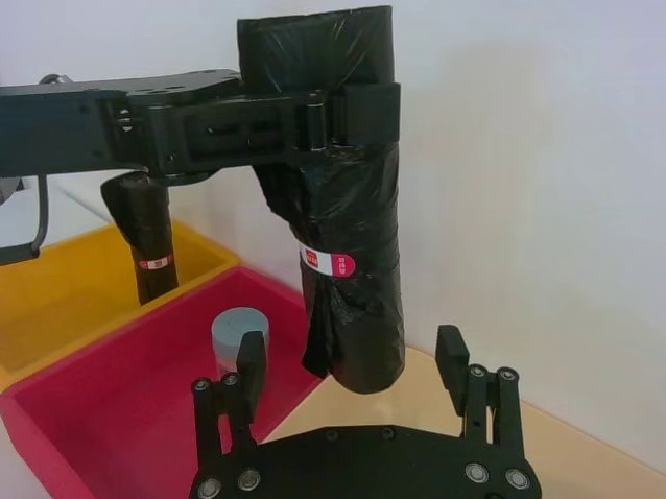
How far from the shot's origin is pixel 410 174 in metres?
0.310

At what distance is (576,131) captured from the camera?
23.6 cm

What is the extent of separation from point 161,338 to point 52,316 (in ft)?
0.536

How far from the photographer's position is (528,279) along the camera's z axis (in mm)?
288

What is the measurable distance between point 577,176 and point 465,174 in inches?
2.70

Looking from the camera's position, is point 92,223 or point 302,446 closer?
point 302,446

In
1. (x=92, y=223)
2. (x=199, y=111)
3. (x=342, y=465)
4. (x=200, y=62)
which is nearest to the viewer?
(x=342, y=465)

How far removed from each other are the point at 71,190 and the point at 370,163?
679mm

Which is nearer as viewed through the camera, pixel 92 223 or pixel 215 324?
pixel 215 324

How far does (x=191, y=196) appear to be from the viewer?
495 mm

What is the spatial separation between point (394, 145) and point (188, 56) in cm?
34.0

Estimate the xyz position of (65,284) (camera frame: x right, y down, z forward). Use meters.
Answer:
(-0.314, 0.041, 0.476)

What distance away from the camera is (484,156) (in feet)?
0.893

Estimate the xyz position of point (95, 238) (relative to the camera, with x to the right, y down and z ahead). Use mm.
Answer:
(-284, -13, 486)

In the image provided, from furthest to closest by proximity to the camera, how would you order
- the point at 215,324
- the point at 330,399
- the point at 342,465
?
1. the point at 215,324
2. the point at 330,399
3. the point at 342,465

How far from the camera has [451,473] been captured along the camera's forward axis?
8.6cm

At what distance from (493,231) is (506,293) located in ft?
0.162

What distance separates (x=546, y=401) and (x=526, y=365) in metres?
0.032

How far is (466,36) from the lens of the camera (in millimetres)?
249

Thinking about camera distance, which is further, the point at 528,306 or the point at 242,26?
the point at 528,306

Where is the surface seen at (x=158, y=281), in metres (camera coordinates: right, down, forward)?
(-0.190, 0.035, 0.445)

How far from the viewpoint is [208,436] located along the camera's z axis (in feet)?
0.360

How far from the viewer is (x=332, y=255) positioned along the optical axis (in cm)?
15.0
